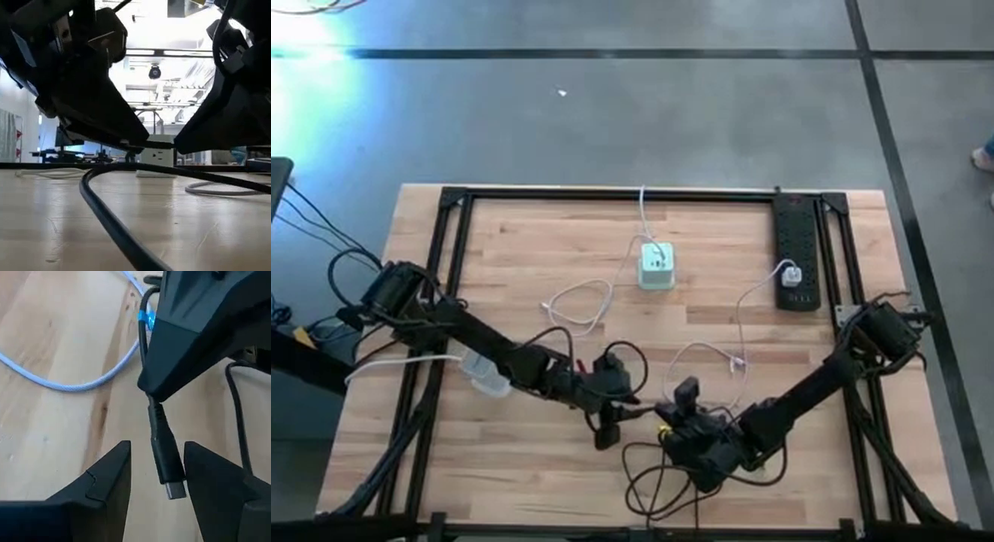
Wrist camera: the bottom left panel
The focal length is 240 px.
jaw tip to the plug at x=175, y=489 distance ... 1.9 centimetres
